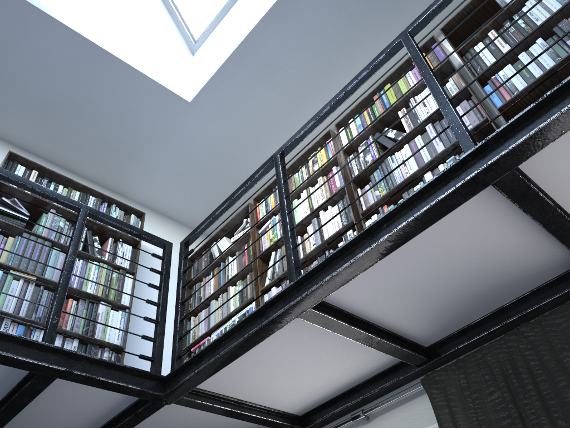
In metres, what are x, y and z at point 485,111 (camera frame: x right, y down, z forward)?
(1.00, -0.41, 2.45)

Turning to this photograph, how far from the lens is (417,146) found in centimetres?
274

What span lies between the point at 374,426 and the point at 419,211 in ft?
4.70

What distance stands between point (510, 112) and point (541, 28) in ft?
1.46

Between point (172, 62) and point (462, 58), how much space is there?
215cm

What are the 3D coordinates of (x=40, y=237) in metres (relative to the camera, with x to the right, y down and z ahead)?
(-1.53, 0.27, 3.10)

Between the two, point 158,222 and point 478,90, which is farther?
point 158,222

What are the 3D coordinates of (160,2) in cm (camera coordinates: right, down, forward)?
(-101, -155, 398)

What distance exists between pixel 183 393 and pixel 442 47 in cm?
236

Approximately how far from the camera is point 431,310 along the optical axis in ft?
6.96

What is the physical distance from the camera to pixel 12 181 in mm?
2442

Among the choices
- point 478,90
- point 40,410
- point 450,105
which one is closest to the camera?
point 450,105

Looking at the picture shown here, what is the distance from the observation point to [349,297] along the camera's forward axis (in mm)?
1997

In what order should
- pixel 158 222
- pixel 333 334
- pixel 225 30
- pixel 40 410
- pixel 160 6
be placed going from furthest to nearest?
pixel 158 222
pixel 160 6
pixel 225 30
pixel 40 410
pixel 333 334

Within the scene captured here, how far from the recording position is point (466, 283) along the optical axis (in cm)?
201

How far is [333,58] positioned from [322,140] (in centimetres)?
58

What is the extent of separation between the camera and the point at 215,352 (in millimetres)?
2155

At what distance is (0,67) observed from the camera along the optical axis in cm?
331

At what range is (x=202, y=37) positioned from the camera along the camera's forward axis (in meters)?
4.05

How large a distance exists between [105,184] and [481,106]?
9.81ft

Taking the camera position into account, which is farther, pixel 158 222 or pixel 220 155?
pixel 158 222

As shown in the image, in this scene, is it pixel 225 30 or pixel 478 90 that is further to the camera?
pixel 225 30

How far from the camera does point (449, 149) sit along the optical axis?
2.53 m
